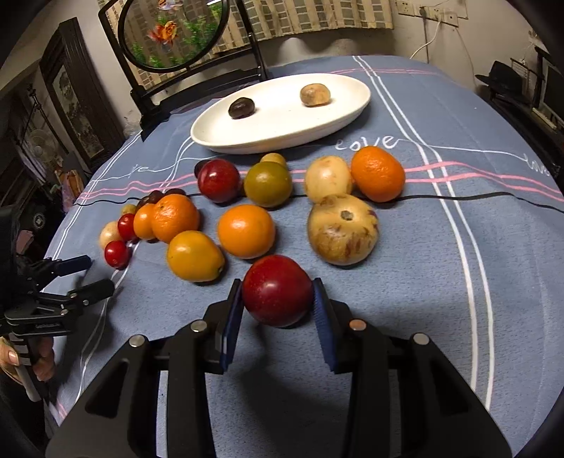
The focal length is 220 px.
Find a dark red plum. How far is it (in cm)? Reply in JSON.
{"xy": [277, 290], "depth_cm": 9.8}
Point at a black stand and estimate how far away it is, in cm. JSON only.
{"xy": [253, 49], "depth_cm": 34.0}
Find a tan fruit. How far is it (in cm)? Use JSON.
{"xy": [315, 94], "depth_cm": 25.7}
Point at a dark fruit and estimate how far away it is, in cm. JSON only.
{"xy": [241, 108], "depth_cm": 29.5}
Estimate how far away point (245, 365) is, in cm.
10.7
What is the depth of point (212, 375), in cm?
10.6
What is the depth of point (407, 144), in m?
0.167
